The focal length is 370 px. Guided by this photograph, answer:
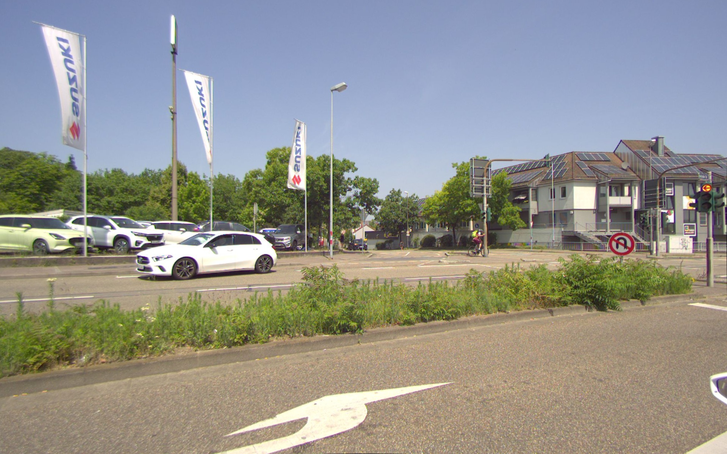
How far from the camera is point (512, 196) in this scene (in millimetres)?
49047

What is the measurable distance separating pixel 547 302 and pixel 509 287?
0.77 metres

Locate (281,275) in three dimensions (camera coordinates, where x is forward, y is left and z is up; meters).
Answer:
(11.57, 2.63, -1.37)

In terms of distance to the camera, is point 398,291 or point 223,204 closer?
point 398,291

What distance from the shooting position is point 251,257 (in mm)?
12609

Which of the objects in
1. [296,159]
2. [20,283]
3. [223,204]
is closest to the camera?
[20,283]

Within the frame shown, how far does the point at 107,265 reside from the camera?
12.7 m

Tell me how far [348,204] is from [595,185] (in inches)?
1194

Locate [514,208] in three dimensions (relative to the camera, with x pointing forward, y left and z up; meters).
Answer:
(45.51, -18.13, 2.46)

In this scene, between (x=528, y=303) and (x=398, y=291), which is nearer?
(x=398, y=291)

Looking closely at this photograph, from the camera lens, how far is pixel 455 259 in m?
19.0

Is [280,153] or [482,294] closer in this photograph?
[482,294]

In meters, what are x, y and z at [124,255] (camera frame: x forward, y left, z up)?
(14.27, 9.25, -0.95)

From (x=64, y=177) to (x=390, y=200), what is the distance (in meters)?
54.2

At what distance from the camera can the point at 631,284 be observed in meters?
8.67

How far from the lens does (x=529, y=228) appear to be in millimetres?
46620

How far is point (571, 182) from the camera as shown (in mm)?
42956

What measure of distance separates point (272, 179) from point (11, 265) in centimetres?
2844

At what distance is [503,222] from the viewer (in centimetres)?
5069

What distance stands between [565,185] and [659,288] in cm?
3834

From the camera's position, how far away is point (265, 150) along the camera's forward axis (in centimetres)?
6288

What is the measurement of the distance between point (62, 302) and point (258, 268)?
23.0 ft

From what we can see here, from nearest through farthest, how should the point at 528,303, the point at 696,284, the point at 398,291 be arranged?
the point at 398,291
the point at 528,303
the point at 696,284
